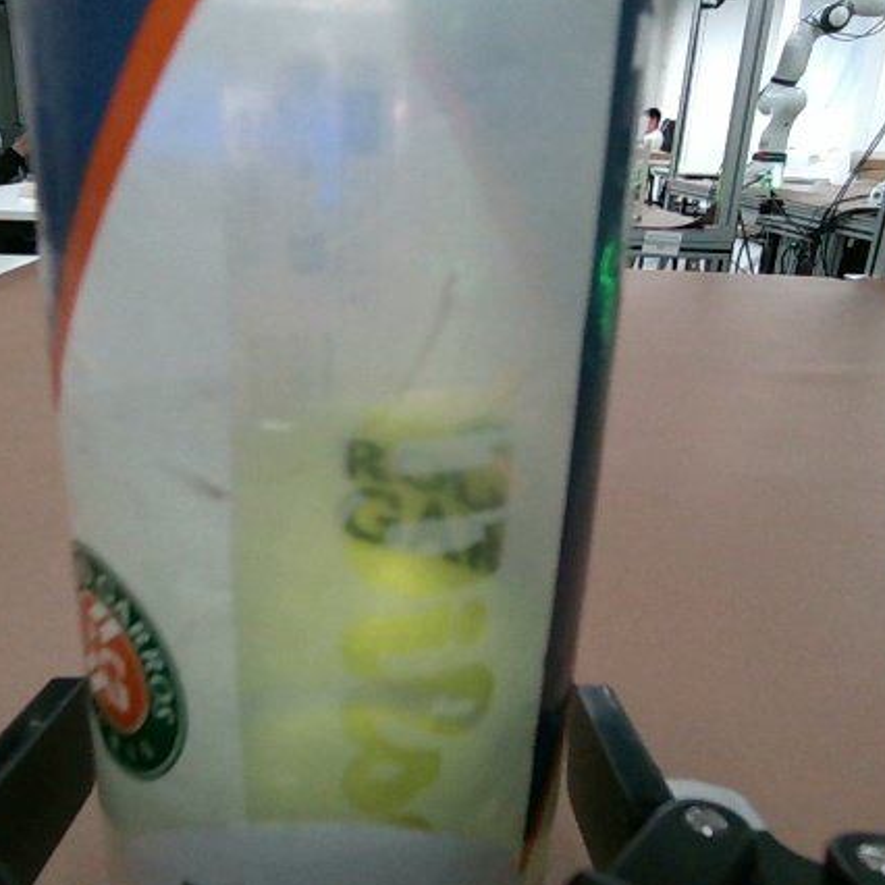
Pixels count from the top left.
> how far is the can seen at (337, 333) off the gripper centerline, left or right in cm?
Just about 0.5 cm right.
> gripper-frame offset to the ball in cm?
The ball is 1.5 cm right, 4.2 cm up and 6.0 cm back.
